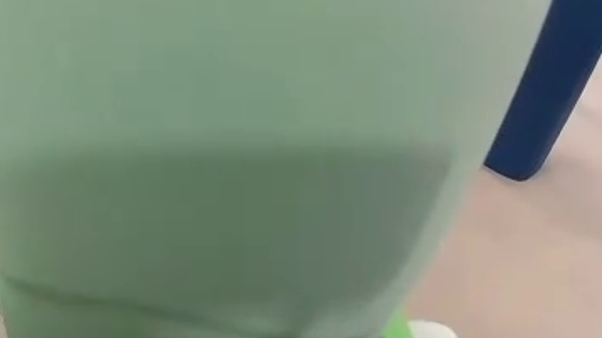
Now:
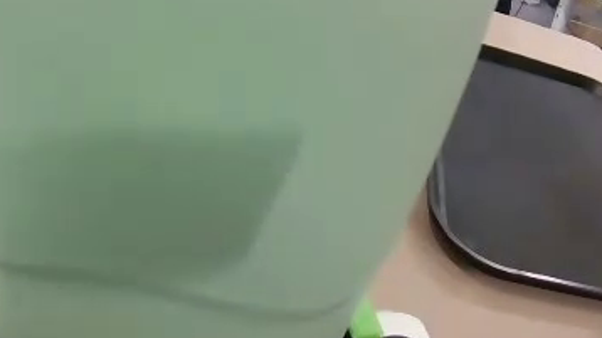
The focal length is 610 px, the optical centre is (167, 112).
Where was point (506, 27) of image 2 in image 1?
out of view
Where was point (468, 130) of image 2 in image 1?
out of view
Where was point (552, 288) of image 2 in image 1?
out of view
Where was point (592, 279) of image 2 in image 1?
out of view
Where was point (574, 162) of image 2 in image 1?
out of view
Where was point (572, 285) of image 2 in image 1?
out of view
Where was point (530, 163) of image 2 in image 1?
out of view
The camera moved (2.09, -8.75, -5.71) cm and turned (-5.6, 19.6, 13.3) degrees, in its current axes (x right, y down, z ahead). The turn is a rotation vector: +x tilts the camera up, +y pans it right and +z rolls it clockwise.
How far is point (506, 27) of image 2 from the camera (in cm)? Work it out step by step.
In image 1: out of view, so can't triangulate
Estimated depth ≈ 69.3 cm
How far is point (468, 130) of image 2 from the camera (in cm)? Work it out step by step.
In image 1: out of view, so can't triangulate
Estimated depth ≈ 48.7 cm
